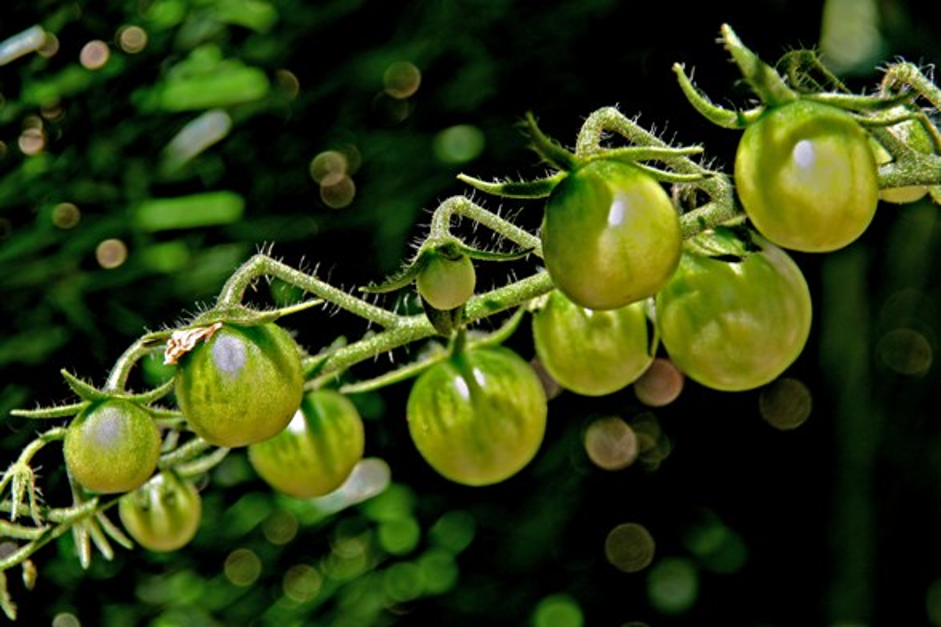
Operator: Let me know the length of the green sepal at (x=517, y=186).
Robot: 15 mm
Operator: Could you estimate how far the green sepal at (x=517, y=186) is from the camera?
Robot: 257 mm
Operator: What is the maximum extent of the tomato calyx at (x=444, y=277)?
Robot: 24 mm
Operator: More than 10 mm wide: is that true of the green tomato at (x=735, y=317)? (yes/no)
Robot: yes
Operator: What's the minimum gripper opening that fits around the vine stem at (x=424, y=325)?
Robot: 3 mm
